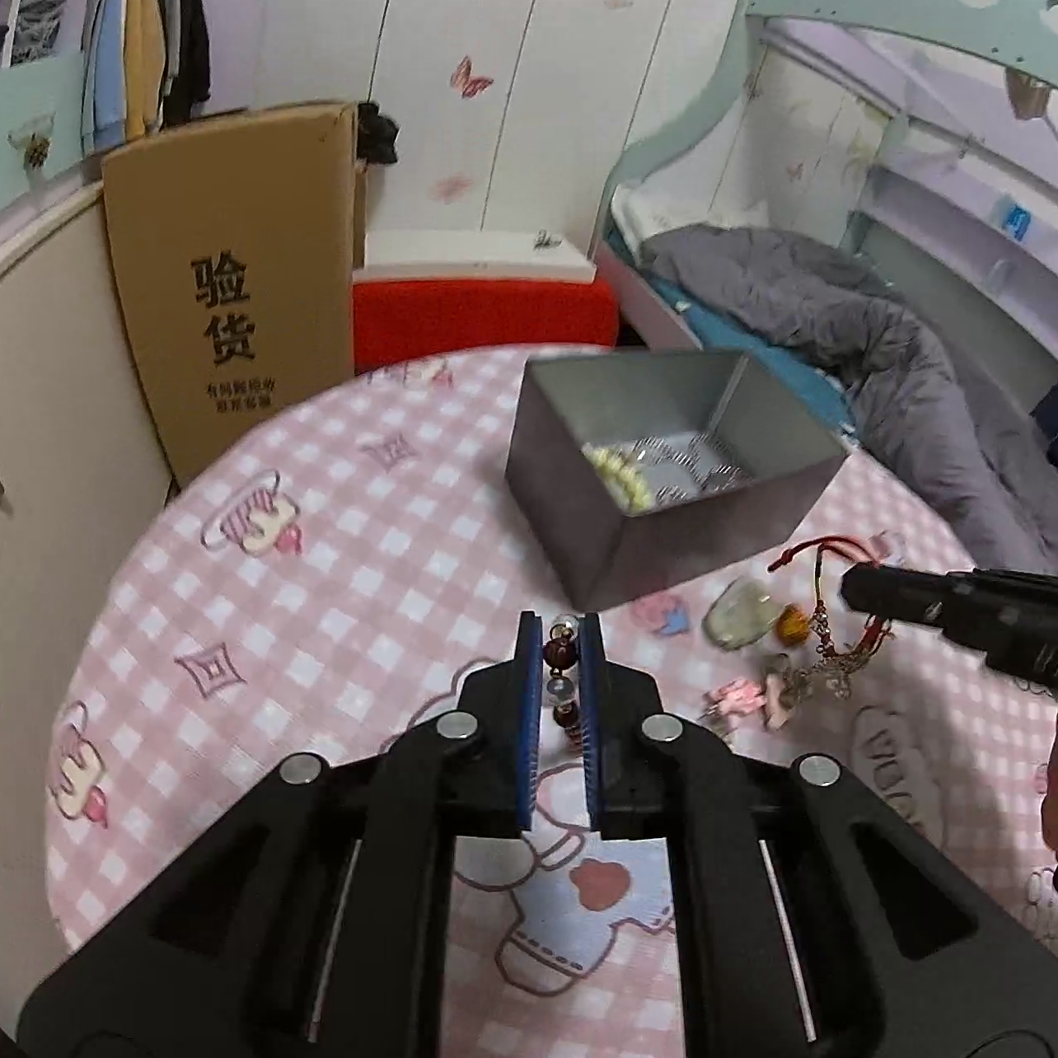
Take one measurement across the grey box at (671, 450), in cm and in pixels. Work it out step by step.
Physical span ~ 11.2 cm
Edges: (637, 353), (714, 569)
Span in the image = sqrt((714 - 637)**2 + (569 - 353)**2) = 229 px
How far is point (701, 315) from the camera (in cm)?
114.3
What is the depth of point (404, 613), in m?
0.20
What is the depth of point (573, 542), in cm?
20.4
